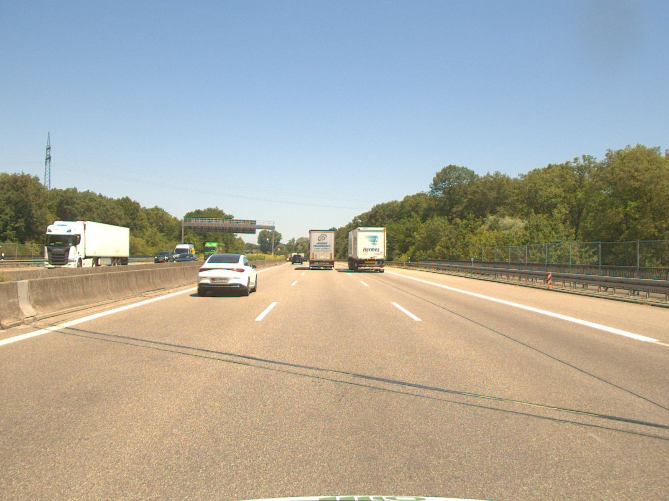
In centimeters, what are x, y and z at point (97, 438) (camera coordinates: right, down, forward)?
(-204, 154, 582)

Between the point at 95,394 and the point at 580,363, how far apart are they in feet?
22.2

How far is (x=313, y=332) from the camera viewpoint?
14.0 meters

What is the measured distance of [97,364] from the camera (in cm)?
979

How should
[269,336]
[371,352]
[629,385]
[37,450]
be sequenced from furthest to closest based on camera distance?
[269,336]
[371,352]
[629,385]
[37,450]

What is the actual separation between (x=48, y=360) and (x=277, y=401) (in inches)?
184

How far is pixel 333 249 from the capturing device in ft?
221

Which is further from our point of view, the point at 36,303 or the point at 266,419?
the point at 36,303

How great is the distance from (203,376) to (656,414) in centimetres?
540

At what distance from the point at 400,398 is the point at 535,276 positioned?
1111 inches

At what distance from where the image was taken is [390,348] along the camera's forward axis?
11.6m

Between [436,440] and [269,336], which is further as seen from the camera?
[269,336]

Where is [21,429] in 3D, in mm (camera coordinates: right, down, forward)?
(-2837, 1554, 6145)

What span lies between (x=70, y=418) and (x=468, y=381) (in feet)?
15.6

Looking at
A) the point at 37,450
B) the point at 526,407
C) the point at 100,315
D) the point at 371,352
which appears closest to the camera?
the point at 37,450

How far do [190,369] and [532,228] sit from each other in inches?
2370

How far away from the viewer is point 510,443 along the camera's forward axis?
18.9 feet

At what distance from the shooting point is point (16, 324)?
14.0 m

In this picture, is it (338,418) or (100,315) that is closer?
(338,418)

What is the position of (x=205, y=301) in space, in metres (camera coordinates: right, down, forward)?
(-4.42, 1.67, 23.06)

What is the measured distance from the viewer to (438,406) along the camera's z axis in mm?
7200

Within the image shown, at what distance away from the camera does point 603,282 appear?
85.6ft

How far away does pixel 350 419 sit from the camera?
6.45m
